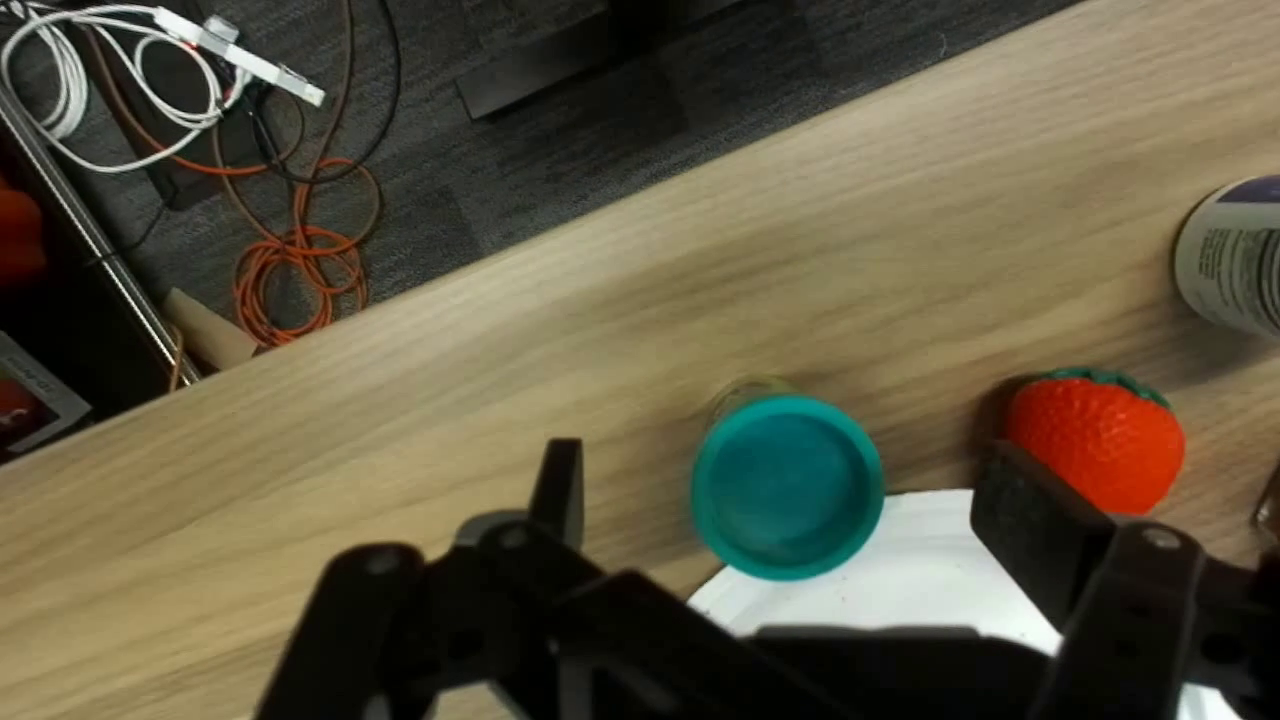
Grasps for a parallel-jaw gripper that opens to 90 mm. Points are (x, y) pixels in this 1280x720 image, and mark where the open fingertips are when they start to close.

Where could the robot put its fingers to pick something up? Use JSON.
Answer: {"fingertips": [[660, 502], [887, 410]]}

